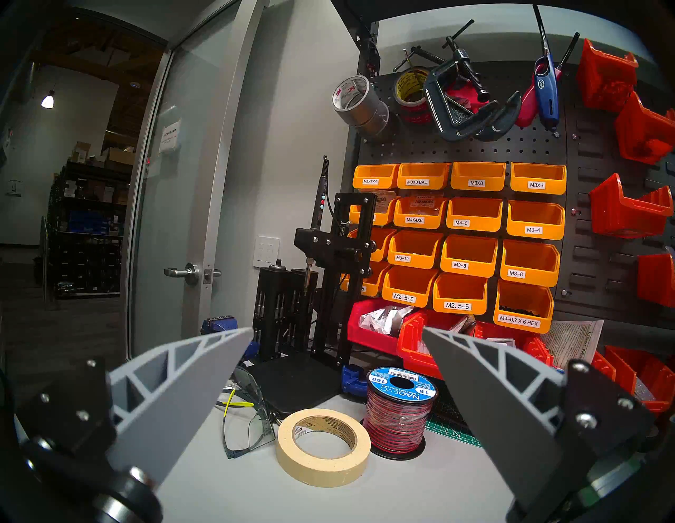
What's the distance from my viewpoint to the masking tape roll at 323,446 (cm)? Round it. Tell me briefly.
Approximately 31 cm.
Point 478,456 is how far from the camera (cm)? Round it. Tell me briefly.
About 31 cm.
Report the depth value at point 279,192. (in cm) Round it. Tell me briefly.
The depth is 91 cm.
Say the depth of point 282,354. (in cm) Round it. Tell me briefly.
Approximately 54 cm.
